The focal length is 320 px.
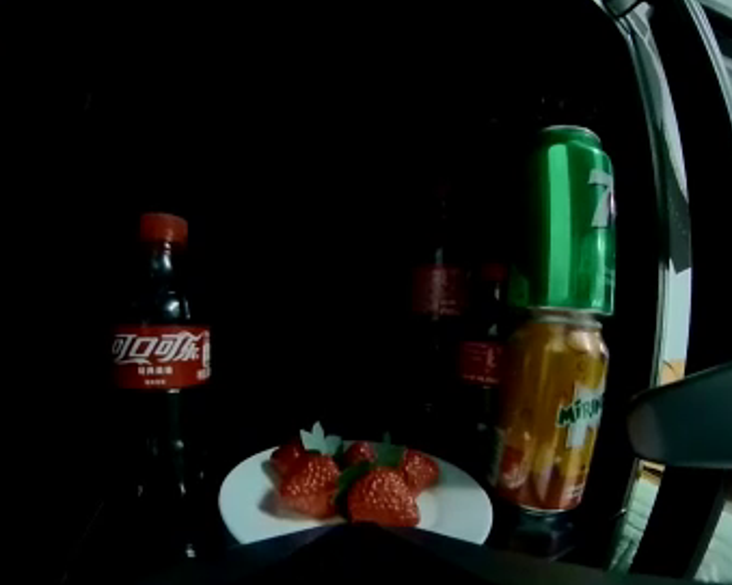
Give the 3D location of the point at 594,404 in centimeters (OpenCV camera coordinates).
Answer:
(12.2, 5.4, 14.7)

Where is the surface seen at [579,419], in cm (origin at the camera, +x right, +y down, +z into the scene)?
(11.3, 6.2, 14.6)

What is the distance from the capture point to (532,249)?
173mm

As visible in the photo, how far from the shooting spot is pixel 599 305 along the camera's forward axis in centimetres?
15.0

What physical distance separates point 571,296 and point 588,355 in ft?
0.10

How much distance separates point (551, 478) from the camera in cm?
14.8

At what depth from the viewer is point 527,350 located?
167 millimetres

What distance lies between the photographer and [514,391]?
171 mm

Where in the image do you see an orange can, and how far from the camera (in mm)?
(551, 415), 153 mm

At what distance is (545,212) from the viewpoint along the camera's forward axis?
169mm

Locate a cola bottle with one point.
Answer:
(158,376)

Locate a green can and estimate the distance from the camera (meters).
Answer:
(575,225), 0.158 meters

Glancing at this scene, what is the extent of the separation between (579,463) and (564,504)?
26mm

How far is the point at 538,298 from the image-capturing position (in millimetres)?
166

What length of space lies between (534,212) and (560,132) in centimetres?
4.9

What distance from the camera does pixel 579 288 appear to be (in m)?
0.15
